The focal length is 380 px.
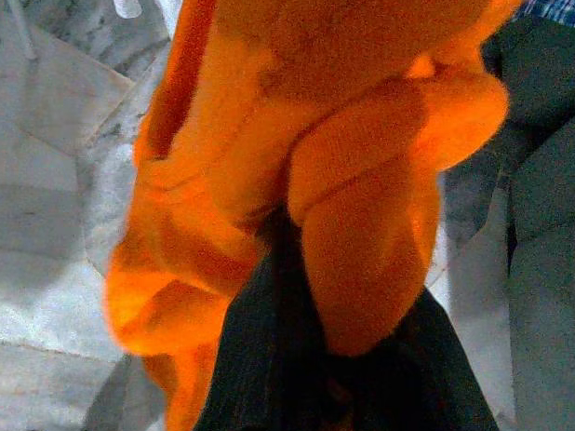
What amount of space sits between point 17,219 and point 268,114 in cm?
80.0

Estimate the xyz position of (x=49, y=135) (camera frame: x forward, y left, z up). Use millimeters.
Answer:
(742, 472, 159)

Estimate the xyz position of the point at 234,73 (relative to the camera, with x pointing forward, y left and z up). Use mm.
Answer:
(66, 9, 25)

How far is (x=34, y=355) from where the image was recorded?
633 mm

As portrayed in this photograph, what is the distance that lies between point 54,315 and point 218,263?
2.253 ft

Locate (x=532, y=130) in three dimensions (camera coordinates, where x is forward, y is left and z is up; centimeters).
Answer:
(76.2, -50.0, 17.3)

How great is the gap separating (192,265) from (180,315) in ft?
0.067

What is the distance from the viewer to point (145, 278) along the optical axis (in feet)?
0.404

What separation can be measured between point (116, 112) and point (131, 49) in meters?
0.151

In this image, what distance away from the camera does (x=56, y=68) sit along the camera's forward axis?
2.564ft

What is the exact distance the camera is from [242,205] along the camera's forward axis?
7.9cm

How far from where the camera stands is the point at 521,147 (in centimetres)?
81.3

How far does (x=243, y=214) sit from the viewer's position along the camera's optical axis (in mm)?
82

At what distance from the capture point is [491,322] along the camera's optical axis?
2.377ft

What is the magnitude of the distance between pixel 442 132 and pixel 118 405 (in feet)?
2.366

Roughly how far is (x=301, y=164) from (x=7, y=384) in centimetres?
77.4

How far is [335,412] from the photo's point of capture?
2.40 inches

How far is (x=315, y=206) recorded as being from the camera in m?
0.060

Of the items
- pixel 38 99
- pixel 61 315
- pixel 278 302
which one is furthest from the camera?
pixel 38 99

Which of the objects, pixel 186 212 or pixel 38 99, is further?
pixel 38 99

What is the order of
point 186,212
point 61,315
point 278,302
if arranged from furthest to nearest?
point 61,315 > point 186,212 > point 278,302

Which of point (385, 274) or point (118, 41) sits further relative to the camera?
point (118, 41)

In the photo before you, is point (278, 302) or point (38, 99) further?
point (38, 99)
